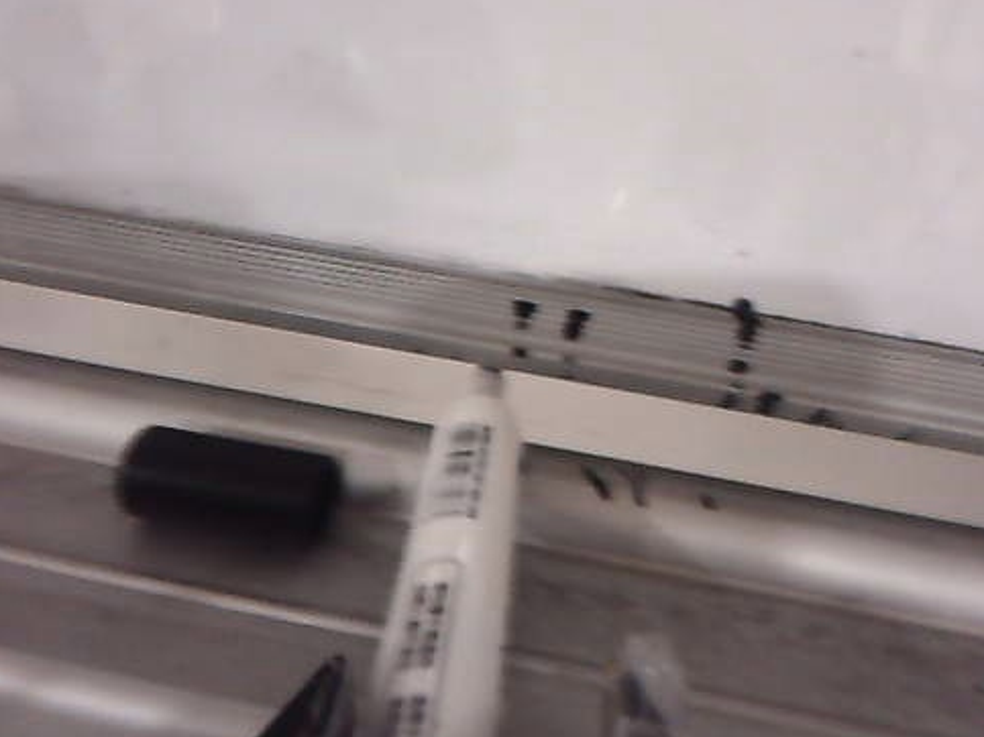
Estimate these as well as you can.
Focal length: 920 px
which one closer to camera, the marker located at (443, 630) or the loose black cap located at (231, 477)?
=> the marker
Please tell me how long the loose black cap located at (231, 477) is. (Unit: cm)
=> 3.6 cm
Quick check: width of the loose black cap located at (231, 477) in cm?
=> 1.4 cm
